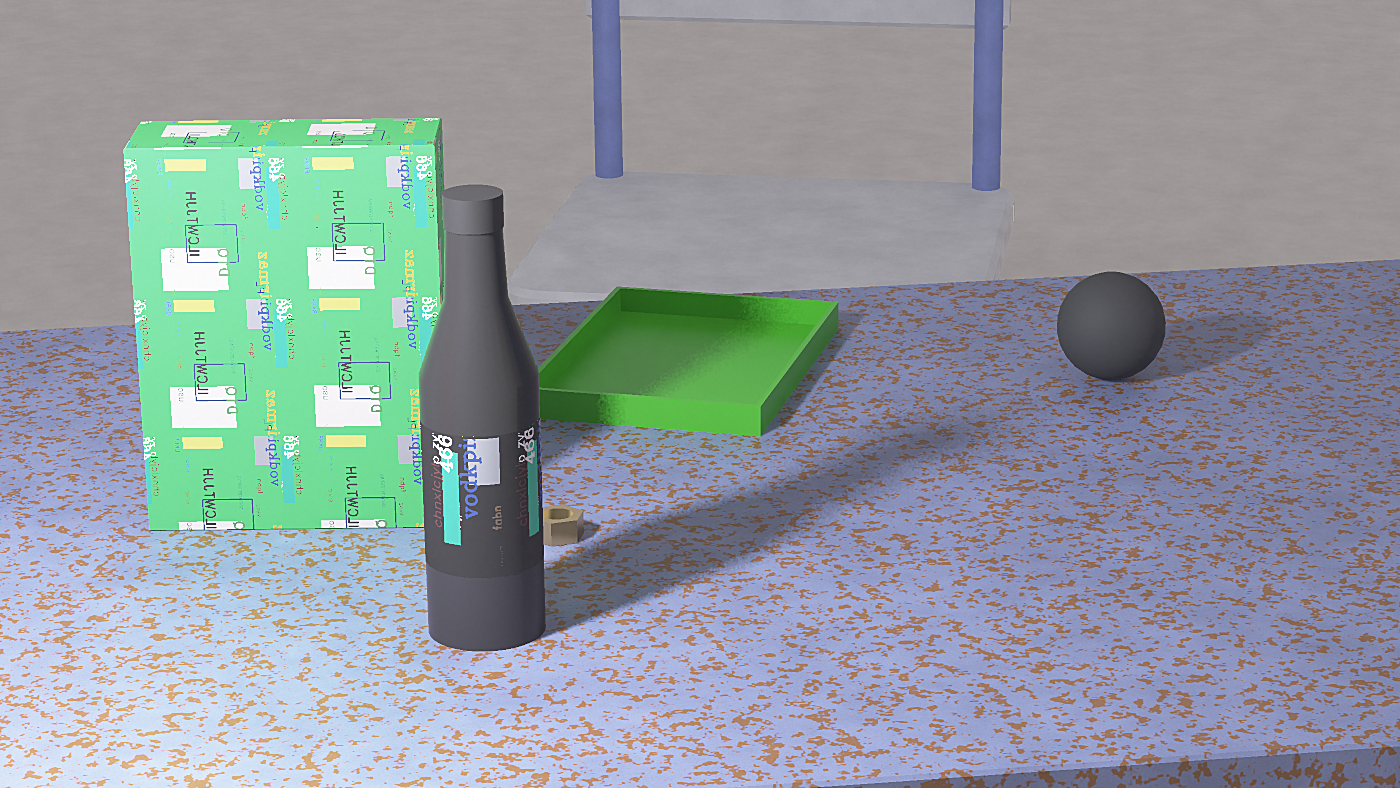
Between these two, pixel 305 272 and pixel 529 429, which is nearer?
pixel 529 429

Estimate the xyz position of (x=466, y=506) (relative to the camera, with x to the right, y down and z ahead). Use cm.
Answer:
(-11.6, 5.6, 167.5)

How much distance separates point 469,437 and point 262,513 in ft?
0.780

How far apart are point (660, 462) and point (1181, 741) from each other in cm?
46.0

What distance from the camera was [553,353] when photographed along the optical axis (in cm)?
208.9

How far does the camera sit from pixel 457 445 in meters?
1.666

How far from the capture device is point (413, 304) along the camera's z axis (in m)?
1.820

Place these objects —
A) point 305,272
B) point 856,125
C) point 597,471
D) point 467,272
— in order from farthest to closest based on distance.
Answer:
point 856,125 → point 597,471 → point 305,272 → point 467,272

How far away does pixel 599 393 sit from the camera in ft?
6.617

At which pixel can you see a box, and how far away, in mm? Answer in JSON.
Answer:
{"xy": [284, 318], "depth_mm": 1822}

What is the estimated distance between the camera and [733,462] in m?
1.956

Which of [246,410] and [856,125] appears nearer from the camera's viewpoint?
[246,410]

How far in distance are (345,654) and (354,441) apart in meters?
0.181

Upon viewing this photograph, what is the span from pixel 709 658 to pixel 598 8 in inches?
68.21

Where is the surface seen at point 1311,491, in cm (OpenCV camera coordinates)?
(34.4, 5.5, 190.2)

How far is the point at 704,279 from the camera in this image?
3.068m

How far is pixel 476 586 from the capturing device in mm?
1689

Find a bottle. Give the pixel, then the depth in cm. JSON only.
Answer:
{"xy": [480, 444], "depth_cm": 166.4}

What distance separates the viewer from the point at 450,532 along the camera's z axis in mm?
1683
